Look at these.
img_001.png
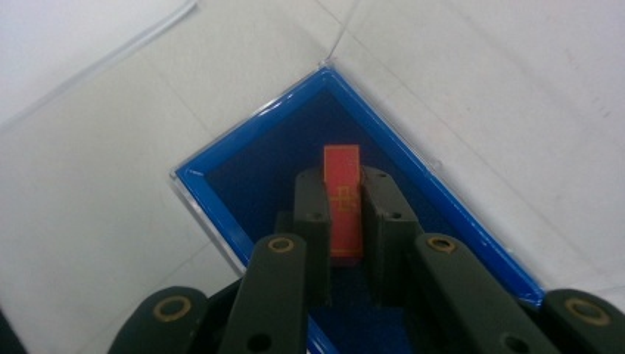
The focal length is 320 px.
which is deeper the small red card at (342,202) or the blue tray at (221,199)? the blue tray
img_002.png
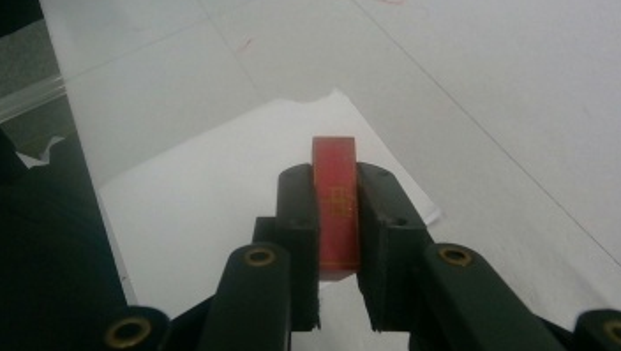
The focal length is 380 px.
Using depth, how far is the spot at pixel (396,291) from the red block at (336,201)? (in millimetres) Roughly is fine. 27 millimeters
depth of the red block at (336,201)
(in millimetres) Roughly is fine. 95 millimeters
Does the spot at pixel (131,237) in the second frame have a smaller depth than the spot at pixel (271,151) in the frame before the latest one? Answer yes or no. no
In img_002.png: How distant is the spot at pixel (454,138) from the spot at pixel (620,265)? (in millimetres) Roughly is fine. 90 millimeters
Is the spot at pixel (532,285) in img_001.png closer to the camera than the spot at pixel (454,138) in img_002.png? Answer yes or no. yes
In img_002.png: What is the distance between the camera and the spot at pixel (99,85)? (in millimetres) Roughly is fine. 241 millimeters
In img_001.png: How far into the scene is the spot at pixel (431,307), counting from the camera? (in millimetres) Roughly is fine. 64 millimeters
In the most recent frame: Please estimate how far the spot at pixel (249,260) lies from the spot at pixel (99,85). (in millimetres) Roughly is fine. 224 millimeters
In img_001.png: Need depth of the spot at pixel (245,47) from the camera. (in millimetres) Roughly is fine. 165 millimeters
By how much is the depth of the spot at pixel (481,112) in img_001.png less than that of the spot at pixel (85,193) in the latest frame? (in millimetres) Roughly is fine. 119 millimeters
